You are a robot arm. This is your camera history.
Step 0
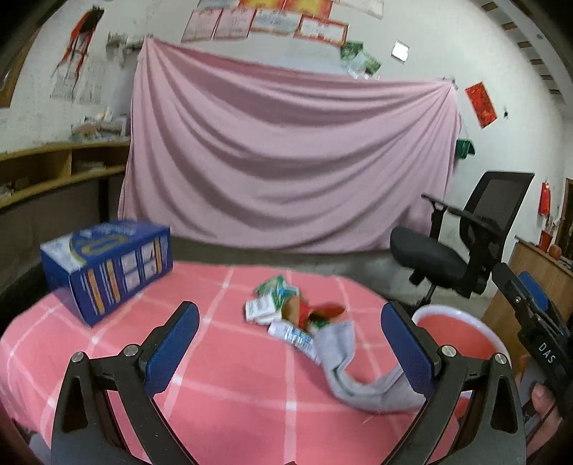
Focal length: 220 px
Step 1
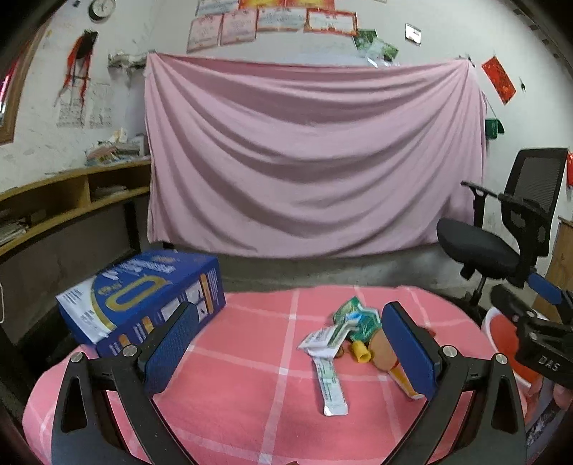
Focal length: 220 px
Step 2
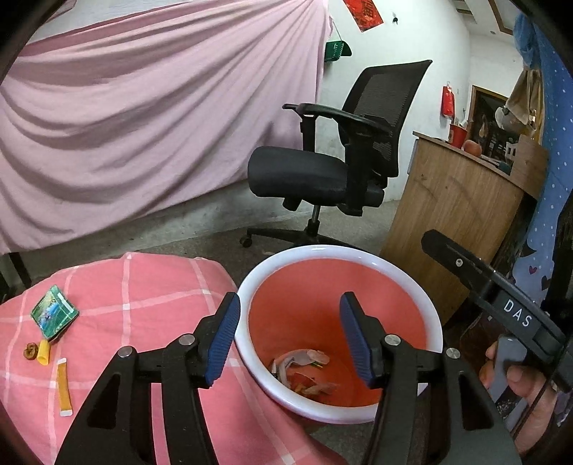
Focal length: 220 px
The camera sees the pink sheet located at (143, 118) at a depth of 629 millimeters.
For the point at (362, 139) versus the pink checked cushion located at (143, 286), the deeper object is the point at (362, 139).
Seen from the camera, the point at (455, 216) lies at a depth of 532 millimeters.
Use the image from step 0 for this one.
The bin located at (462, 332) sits 376 millimeters from the camera.
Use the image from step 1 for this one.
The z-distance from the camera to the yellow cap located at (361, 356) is 215 millimeters.
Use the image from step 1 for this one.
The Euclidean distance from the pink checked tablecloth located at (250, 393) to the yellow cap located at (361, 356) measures 129 millimeters.
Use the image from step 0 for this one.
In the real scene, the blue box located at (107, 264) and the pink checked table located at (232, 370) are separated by 183 millimeters, point to point.
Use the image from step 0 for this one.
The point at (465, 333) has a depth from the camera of 370 millimeters.
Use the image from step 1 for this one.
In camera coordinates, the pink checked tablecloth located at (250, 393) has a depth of 164 millimeters.
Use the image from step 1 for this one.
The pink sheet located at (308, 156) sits 917 millimeters from the camera.
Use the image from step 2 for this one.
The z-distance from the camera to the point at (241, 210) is 1192 millimeters.
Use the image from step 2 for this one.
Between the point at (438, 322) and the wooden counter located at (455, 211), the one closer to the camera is the point at (438, 322).
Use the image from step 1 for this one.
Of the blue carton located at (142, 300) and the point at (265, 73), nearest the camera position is the blue carton located at (142, 300).
